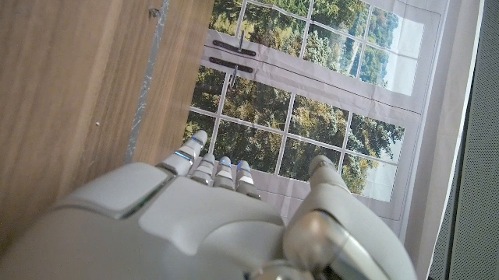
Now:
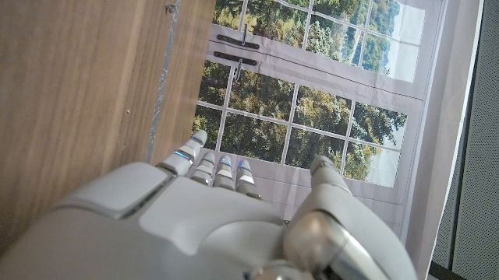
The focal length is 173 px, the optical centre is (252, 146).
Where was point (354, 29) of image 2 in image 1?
[352, 40]
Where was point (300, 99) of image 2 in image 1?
[296, 109]
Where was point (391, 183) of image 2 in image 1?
[387, 197]
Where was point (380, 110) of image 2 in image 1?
[378, 123]
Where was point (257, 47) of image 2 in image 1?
[254, 54]
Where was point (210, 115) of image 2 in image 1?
[202, 122]
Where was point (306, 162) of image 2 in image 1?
[301, 174]
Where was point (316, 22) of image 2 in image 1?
[314, 31]
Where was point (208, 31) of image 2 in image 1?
[204, 36]
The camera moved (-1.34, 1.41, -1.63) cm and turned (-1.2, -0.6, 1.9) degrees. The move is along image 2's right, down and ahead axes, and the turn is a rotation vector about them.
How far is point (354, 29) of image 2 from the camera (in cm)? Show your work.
In image 1: (352, 40)
Lens distortion: small, but non-square pixels can throw off triangulation
Estimated depth ≈ 55.0 cm
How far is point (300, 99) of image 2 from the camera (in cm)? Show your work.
In image 1: (296, 109)
Lens distortion: small
With the camera's turn undone = (296, 109) rotated by (1.2, 0.6, -1.9) degrees = (297, 104)
Parallax in y = 104 − 99 = 5 px, too small to triangulate
Estimated depth ≈ 52.4 cm
